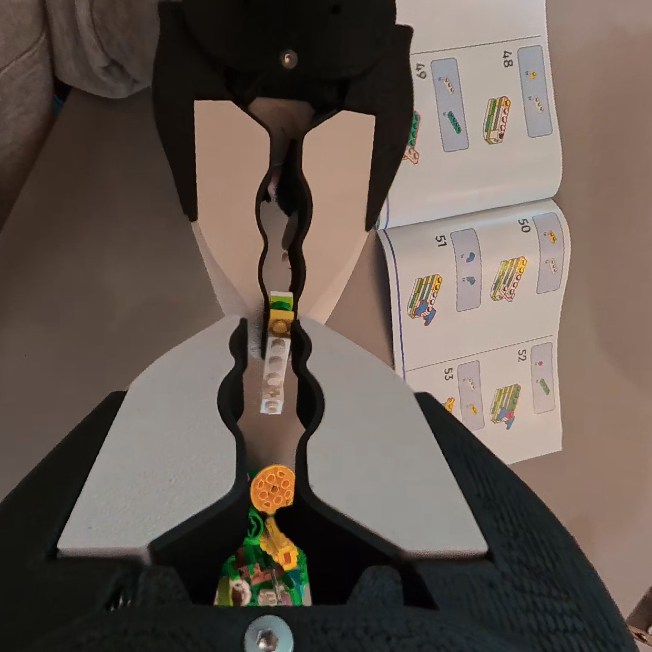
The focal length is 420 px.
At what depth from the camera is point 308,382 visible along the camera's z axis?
0.099 m

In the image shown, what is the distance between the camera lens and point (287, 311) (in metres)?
0.146

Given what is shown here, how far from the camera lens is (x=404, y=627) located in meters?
0.051

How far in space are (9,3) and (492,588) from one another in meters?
0.272

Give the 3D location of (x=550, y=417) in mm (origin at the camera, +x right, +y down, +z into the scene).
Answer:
(167, 73, 346)

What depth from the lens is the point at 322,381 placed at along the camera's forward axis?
0.323 feet

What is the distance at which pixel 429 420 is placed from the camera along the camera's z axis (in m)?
0.090

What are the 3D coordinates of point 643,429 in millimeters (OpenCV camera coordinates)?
(249, 86, 372)

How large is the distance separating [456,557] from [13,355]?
0.895 ft

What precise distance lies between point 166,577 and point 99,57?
0.790 ft

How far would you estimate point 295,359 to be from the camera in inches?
4.74

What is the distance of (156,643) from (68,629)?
0.039 feet

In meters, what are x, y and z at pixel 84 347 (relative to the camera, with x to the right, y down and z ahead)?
(-0.152, 0.014, 0.247)

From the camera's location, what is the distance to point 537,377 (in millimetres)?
338

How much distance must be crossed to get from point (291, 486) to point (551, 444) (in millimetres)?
213

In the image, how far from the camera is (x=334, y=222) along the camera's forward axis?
0.157 metres

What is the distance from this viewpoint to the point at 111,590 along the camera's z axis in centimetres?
5.3

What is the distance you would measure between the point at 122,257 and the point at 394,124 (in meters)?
0.174
